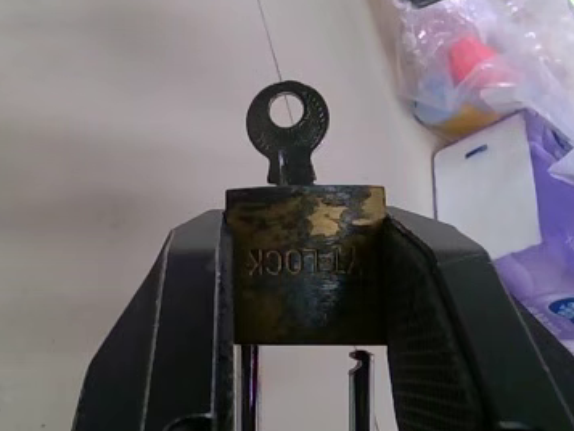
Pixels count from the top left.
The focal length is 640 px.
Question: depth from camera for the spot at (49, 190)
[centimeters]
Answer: 20.0 cm

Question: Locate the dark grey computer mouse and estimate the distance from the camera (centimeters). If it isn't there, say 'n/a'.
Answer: n/a

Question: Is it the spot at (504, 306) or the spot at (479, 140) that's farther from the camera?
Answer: the spot at (479, 140)

